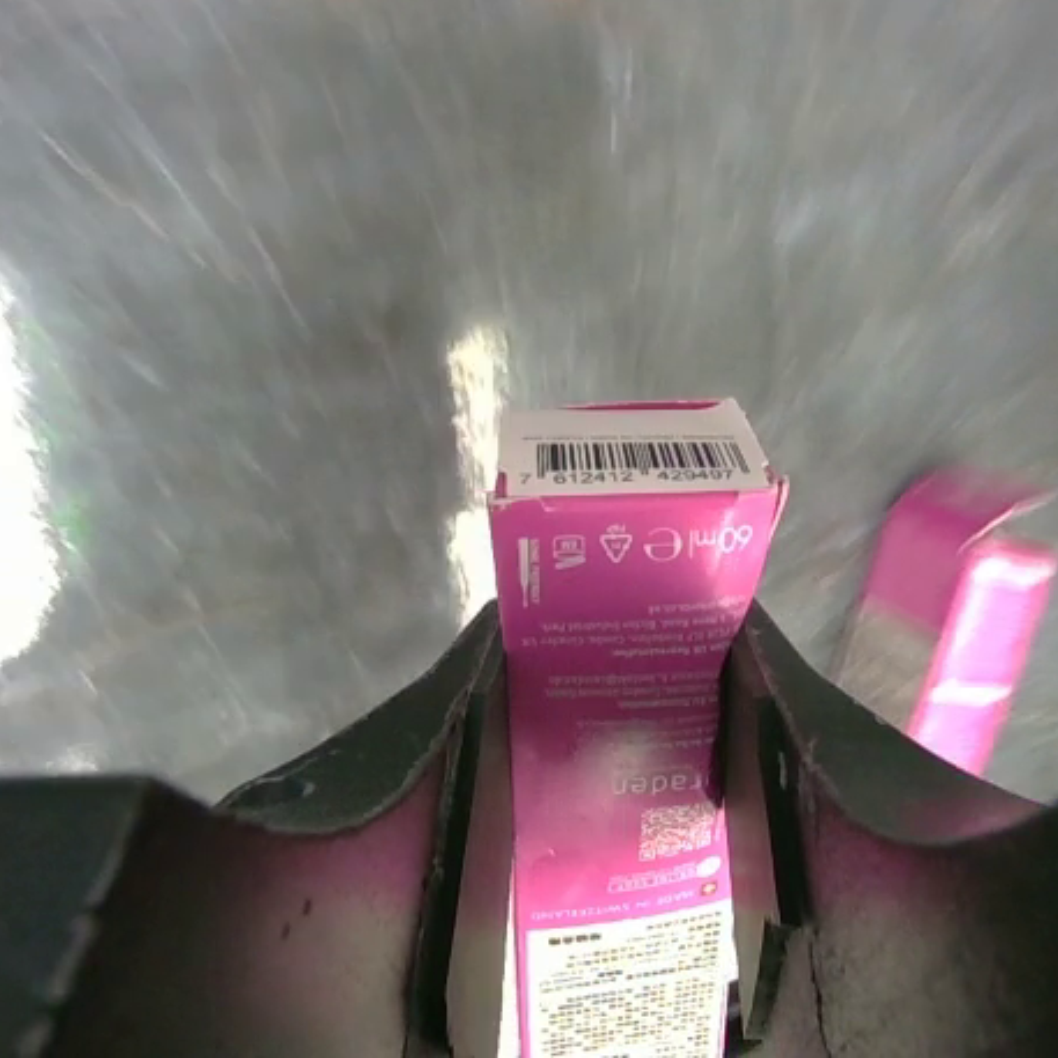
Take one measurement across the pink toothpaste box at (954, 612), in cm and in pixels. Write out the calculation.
True size ≈ 5.2 cm
Edge pixels: (865, 582), (1032, 639)
Size in the image = √((1032 - 865)² + (639 - 582)²) = 176 px
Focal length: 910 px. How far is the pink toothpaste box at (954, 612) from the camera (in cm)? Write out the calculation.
Distance = focal length × true size / size in the image = 910 × 5.2 / 176 = 26.9 cm
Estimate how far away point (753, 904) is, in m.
0.095
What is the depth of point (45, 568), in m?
0.190
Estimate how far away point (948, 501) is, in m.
0.278
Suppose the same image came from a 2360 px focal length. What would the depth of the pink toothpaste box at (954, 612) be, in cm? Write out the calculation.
Distance = focal length × true size / size in the image = 2360 × 5.2 / 176 = 69.7 cm
